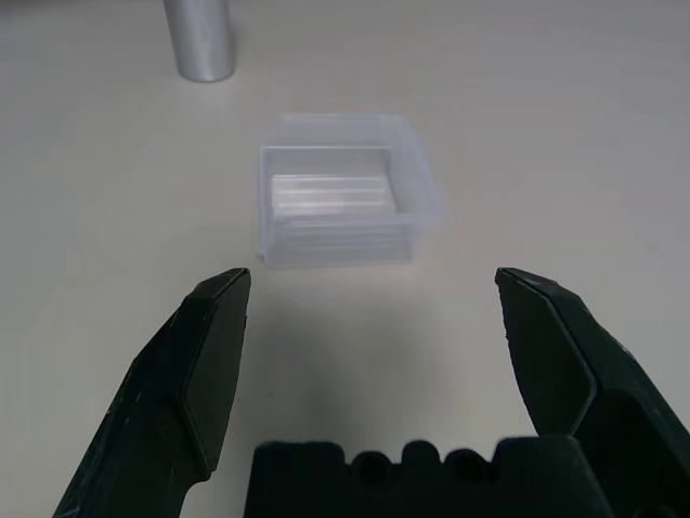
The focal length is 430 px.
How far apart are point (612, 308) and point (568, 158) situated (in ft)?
0.526

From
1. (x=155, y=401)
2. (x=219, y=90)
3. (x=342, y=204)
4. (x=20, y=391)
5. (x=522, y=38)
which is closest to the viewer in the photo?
(x=155, y=401)

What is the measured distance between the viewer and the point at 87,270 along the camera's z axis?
0.240 meters

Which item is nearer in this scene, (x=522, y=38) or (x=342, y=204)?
(x=342, y=204)

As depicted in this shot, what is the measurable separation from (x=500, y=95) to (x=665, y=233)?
207 mm

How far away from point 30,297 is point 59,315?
0.022 m

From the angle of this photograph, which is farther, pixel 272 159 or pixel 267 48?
pixel 267 48

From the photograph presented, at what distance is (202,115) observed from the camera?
1.187 feet

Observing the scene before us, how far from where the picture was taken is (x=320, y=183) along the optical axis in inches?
12.27

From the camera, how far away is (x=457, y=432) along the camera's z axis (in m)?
0.201

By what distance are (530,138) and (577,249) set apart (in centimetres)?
13.8

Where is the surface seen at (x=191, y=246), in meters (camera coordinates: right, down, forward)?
(-0.095, -0.008, 0.260)

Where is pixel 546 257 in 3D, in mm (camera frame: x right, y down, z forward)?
(134, -1, 284)

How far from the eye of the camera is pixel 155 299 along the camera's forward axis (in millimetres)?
232

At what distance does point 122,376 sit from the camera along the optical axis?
0.658 ft

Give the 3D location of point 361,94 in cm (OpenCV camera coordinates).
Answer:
(1.5, -15.9, 41.1)

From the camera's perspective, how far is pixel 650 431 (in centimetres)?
6.9

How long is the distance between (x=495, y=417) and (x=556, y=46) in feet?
1.717

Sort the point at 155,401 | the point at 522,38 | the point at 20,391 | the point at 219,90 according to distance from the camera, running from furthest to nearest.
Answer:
the point at 522,38, the point at 219,90, the point at 20,391, the point at 155,401

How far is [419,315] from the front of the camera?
243mm

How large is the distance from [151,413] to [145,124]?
334 mm

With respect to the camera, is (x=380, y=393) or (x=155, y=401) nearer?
(x=155, y=401)

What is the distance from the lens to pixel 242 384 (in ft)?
0.676
